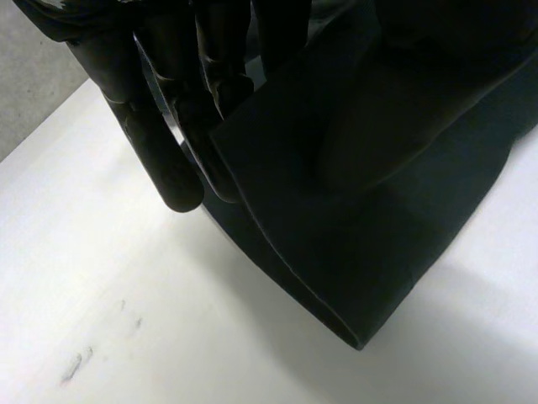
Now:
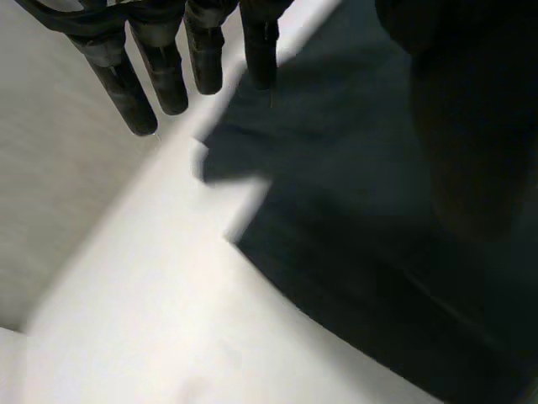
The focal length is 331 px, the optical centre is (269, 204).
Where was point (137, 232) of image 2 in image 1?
[45, 175]
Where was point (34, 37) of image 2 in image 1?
out of view
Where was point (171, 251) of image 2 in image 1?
[83, 197]
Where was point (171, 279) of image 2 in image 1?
[77, 229]
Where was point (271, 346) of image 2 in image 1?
[195, 315]
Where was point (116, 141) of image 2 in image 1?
[31, 67]
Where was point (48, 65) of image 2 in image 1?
out of view
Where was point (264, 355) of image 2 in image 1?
[184, 326]
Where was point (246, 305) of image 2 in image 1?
[168, 264]
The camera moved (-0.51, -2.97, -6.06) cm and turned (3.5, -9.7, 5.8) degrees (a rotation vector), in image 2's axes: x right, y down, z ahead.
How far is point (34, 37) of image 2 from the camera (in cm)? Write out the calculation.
Match in image 1: out of view, so can't triangulate
Depth ≈ 61.5 cm
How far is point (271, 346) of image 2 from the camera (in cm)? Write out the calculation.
Match in image 1: (195, 315)
Lens distortion: small
Corrected for the turn = (195, 315) rotated by (-3.5, 9.7, -5.8) degrees = (264, 340)
Disparity in x = 264 - 271 = -7 px, too small to triangulate
Depth ≈ 25.2 cm
